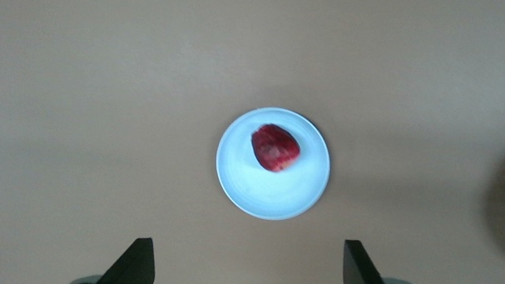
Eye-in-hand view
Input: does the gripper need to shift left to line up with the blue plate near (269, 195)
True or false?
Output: False
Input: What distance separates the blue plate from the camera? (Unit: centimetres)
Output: 59.5
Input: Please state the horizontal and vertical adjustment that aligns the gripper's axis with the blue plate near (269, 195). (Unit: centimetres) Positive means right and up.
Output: (1.0, -8.3)
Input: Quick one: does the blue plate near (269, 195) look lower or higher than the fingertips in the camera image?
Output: Higher
